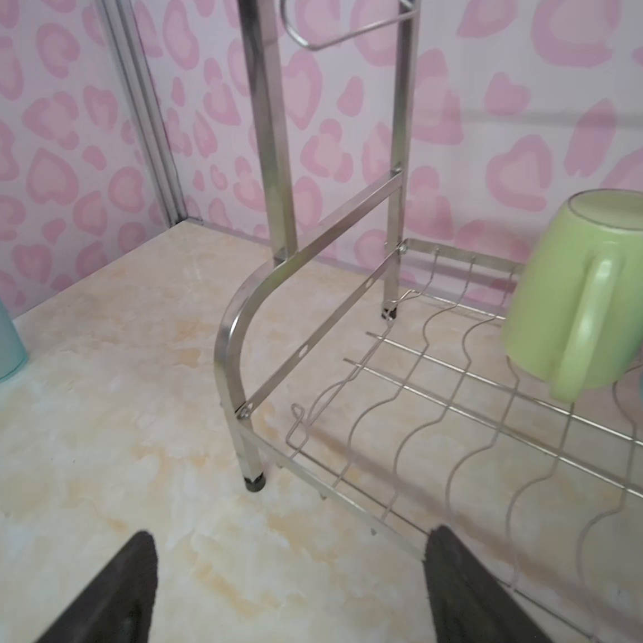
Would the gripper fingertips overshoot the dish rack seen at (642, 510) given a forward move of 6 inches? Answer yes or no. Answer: Yes.
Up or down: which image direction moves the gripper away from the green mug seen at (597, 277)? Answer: Down.
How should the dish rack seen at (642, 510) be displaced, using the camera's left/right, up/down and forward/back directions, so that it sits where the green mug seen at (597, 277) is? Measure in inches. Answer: 2.5 inches to the left, 5.5 inches up and 1.5 inches back.
